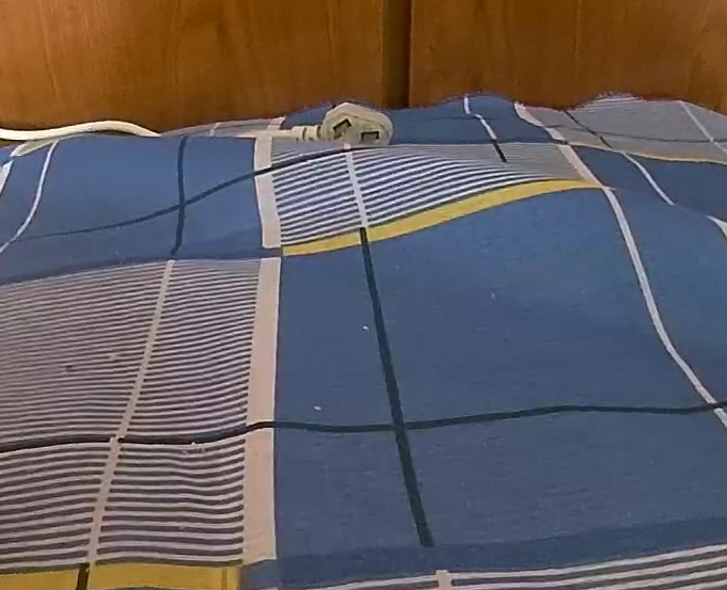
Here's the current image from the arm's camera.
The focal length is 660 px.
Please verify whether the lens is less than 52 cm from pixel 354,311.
Yes
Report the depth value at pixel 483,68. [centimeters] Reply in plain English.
In this image, the depth of pixel 483,68 is roughly 45.4 cm.
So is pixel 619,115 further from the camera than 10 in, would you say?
Yes
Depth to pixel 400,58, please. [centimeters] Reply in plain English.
The distance from the camera to pixel 400,58 is 44.9 cm.
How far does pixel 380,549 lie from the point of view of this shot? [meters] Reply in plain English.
The range from the camera to pixel 380,549 is 0.130 m.
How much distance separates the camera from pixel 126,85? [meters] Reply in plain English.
The z-distance from the camera to pixel 126,85 is 0.435 m.
